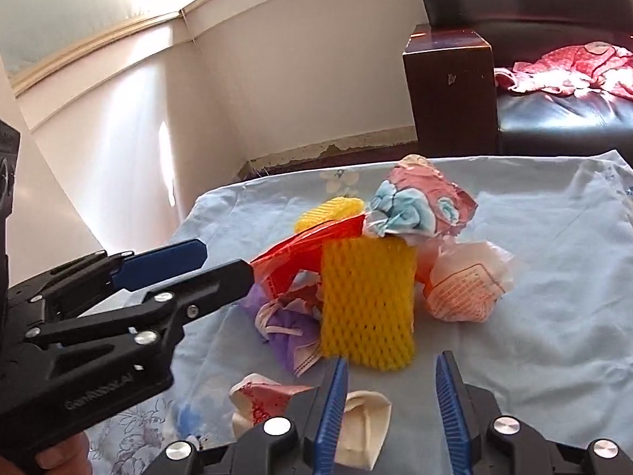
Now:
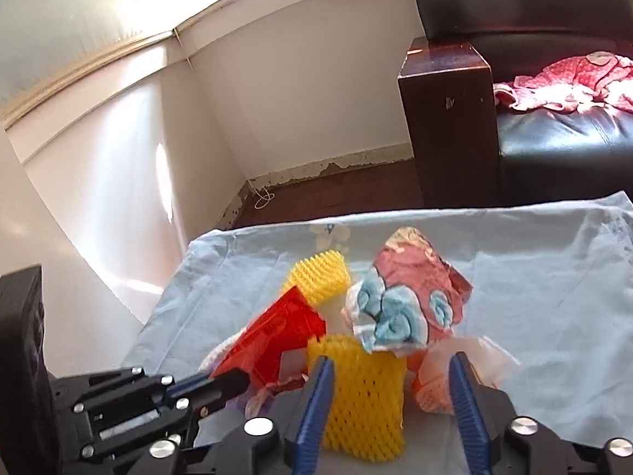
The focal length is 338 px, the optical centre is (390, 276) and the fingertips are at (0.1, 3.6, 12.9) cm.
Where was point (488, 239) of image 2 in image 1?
[489, 181]
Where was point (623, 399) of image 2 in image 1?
[625, 313]
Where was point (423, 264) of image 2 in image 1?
[432, 177]
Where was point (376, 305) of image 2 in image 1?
[388, 203]
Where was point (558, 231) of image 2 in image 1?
[555, 177]
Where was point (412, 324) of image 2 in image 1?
[421, 215]
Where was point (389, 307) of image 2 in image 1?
[400, 203]
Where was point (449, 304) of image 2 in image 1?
[456, 208]
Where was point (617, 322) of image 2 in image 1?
[614, 249]
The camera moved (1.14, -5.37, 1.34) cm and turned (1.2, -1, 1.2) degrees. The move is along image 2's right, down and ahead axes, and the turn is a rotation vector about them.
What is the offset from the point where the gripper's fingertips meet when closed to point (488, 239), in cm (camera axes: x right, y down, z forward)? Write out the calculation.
Match in image 1: (489, 181)
Lens distortion: too large to triangulate
Estimated depth ≈ 29.4 cm
Right of the camera ≈ 8.8 cm
Down from the camera ≈ -3.4 cm
Offset = (right, down, depth) − fingertips = (8.8, -3.4, 29.4) − (0.1, 3.6, 12.9) = (8.7, -7.0, 16.5) cm
Between the fingers? no
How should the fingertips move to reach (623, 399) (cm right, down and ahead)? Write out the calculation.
Match in image 1: (625, 313)
Lens distortion: too large to triangulate
Estimated depth ≈ 16.7 cm
Right of the camera ≈ 14.9 cm
Down from the camera ≈ 7.9 cm
Offset = (right, down, depth) − fingertips = (14.9, 7.9, 16.7) − (0.1, 3.6, 12.9) = (14.8, 4.3, 3.8) cm
Between the fingers? no
